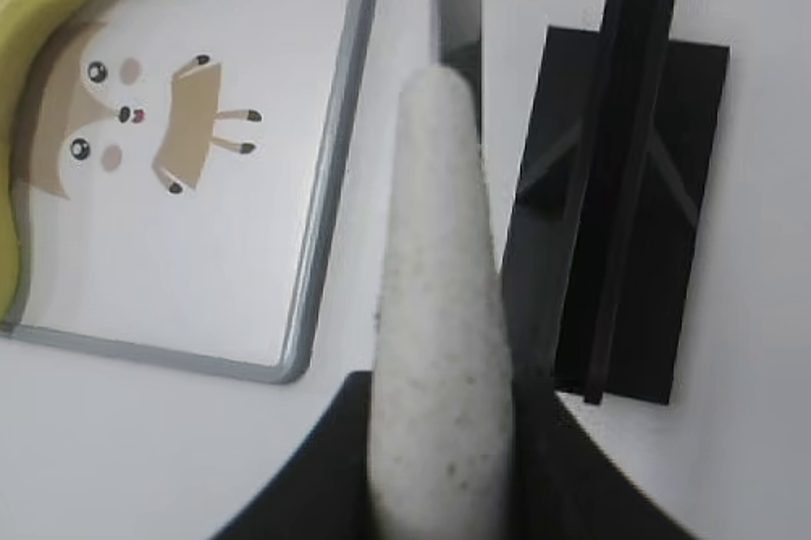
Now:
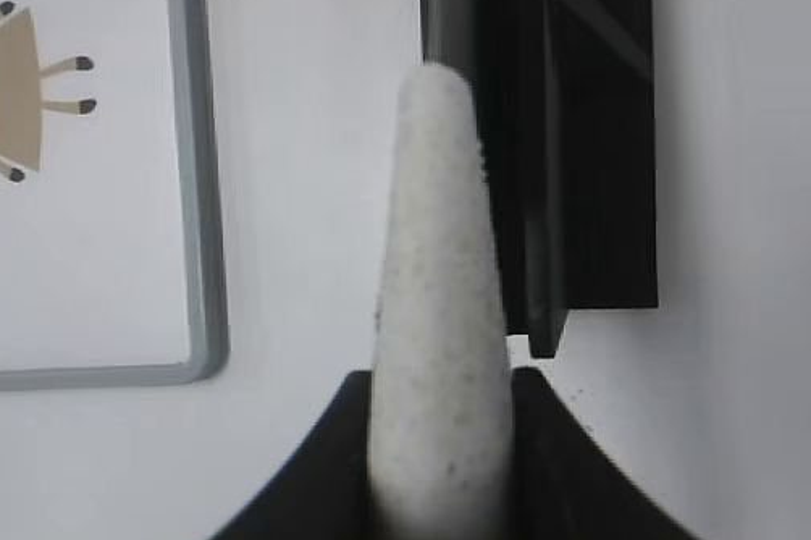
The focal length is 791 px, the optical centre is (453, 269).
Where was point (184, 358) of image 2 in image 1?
[274, 362]
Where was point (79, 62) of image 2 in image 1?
[250, 114]
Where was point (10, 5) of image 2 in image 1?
[206, 58]
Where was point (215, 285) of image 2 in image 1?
[312, 309]
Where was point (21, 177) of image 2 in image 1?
[179, 190]
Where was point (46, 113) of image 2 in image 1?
[212, 146]
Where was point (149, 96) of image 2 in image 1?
[298, 151]
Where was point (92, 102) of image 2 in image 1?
[252, 146]
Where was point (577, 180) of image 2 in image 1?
[623, 289]
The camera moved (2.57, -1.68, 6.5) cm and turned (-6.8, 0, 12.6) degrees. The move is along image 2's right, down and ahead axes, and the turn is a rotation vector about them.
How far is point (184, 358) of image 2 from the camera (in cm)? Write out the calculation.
Same point in image 1: (274, 362)
Lens distortion: small
With the camera's turn undone = (274, 362) rotated by (6.8, 0, -12.6) degrees = (290, 305)
Parallax in x = 290 - 184 = 106 px
Pixels from centre = 290 - 453 = -163 px
Depth = (focal length × move right - pixels from centre × move ahead) / parallax = (791 × 2.57 - (-163) × 6.5) / 106 = (2032.87 - (-1059.5)) / 106 = 3092.37 / 106 = 29.2 cm
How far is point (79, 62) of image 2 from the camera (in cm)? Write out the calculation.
Same point in image 1: (250, 114)
Lens distortion: small
With the camera's turn undone = (250, 114) rotated by (6.8, 0, -12.6) degrees = (204, 65)
Parallax in x = 204 - 79 = 125 px
Pixels from centre = 204 - 453 = -249 px
Depth = (focal length × move right - pixels from centre × move ahead) / parallax = (791 × 2.57 - (-249) × 6.5) / 125 = (2032.87 - (-1618.5)) / 125 = 3651.37 / 125 = 29.2 cm
